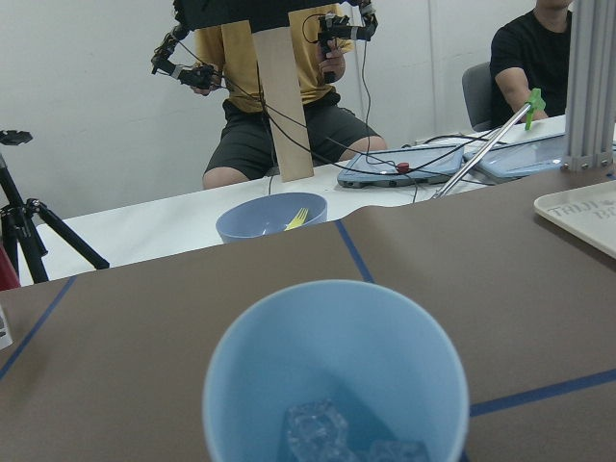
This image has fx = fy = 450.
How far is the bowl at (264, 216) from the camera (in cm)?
78.5
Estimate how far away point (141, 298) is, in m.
0.562
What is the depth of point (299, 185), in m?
1.208
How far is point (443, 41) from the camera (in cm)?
245.5
